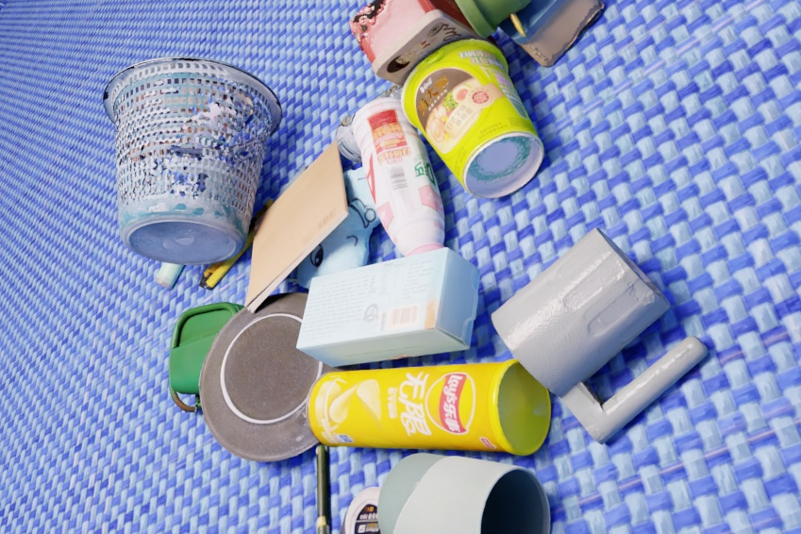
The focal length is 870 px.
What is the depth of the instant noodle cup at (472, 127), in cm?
81.0
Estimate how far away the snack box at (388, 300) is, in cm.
77.2
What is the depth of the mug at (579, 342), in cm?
63.3
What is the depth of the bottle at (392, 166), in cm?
86.1
